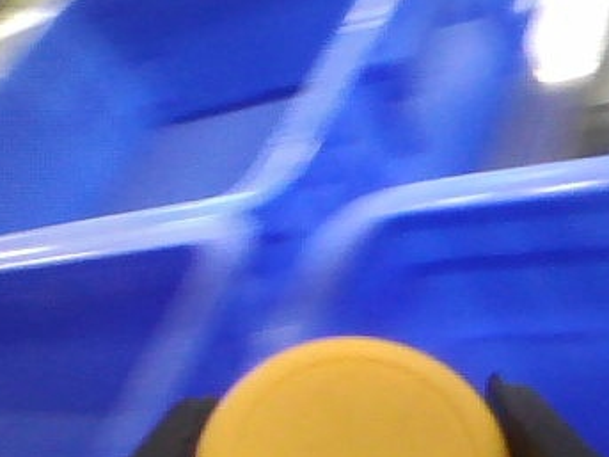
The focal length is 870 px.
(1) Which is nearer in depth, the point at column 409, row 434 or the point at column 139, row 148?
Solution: the point at column 409, row 434
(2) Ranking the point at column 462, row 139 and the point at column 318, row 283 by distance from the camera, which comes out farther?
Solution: the point at column 462, row 139
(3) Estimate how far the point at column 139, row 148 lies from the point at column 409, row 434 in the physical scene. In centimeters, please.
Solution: 76 centimetres
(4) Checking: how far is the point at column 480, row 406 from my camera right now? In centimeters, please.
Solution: 10 centimetres
